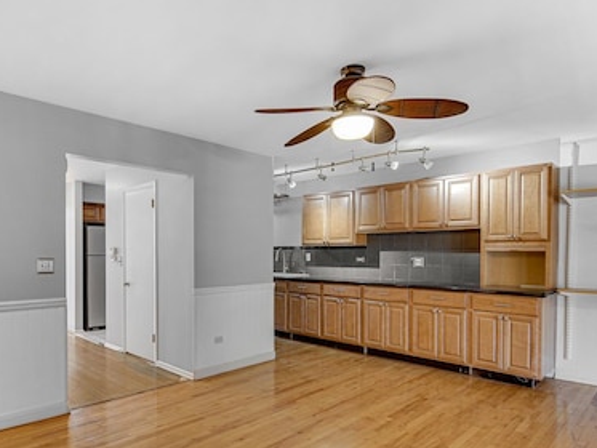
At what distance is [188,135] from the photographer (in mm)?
4396

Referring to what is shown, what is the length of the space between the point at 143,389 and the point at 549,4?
412 centimetres

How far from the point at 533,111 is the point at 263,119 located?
2.30 meters

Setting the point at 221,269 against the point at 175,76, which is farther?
the point at 221,269

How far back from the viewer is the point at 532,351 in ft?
14.6

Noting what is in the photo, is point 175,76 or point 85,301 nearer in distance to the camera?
point 175,76

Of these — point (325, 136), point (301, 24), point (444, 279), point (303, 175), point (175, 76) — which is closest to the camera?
point (301, 24)

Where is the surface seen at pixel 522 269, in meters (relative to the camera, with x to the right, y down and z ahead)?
(2.51, 0.56, 5.20)

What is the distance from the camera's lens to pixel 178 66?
9.31 feet

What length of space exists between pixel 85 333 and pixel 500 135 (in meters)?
6.33

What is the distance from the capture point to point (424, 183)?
18.4 ft

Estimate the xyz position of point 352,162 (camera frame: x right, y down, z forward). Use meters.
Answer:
(0.68, -0.78, 5.95)

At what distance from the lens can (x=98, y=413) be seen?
129 inches

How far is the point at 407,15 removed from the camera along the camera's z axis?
2.38 m

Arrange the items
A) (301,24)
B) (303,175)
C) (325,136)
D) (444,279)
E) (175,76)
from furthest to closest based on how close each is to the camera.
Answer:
(303,175) > (444,279) > (325,136) > (175,76) > (301,24)

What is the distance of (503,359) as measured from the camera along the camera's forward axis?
459 cm

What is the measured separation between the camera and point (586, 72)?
327 cm

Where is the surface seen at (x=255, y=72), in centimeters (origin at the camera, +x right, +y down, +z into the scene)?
(-31, -100, 299)

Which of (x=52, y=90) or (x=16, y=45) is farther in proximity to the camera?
(x=52, y=90)

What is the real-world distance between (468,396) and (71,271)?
6.09m

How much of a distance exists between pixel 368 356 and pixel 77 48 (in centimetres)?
466

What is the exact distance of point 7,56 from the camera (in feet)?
8.45

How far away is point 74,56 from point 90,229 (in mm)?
4822
